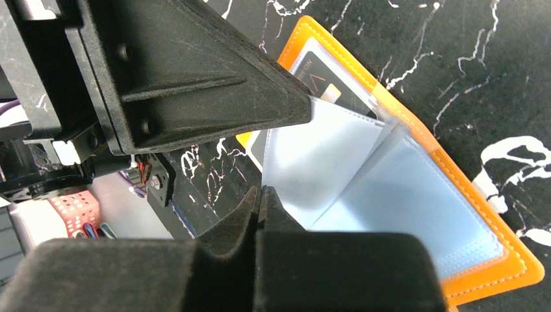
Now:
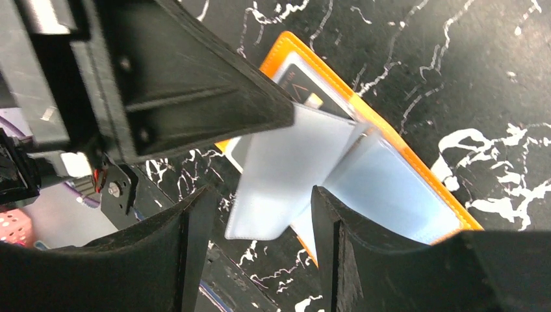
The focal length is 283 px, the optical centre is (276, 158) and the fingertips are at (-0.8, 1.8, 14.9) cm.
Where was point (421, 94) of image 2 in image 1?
[459, 91]
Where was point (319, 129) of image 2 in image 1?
[340, 128]
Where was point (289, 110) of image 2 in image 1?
[304, 104]
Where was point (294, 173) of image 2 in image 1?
[314, 177]
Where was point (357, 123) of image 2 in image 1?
[384, 124]
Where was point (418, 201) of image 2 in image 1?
[454, 220]
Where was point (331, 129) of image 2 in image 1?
[354, 130]
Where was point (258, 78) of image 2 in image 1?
[268, 68]
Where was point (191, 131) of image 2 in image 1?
[195, 124]
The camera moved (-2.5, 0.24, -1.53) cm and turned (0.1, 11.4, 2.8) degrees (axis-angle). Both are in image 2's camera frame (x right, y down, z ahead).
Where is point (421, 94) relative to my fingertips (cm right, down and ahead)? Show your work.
Match in image 1: (459, 91)
Lens distortion: small
Corrected for the turn = (459, 91) rotated by (-0.1, -11.4, -2.8) degrees = (384, 91)
Shift in x = 384 − 421 = -37 px
Pixels from centre = 384 − 276 = 108 px
Depth = (focal length × move right − pixels from centre × move ahead) ÷ shift = (283 × (-2.5) − 108 × (-1.53)) ÷ (-37) = (-707.5 − (-165.24)) ÷ (-37) = -542.26 ÷ (-37) = 14.7 cm
Right of the camera = (x − centre x) × depth ÷ focal length = (421 − 276) × 14.7 ÷ 283 = 7.5 cm
Down from the camera = (y − centre y) × depth ÷ focal length = (94 − 158) × 14.7 ÷ 283 = -3.3 cm
From the fingertips = (right, down, depth) − fingertips = (7.5, -3.3, 14.7) − (-0.8, 1.8, 14.9) = (8.3, -5.1, -0.2) cm
Would closing now pinch that exact spot? no
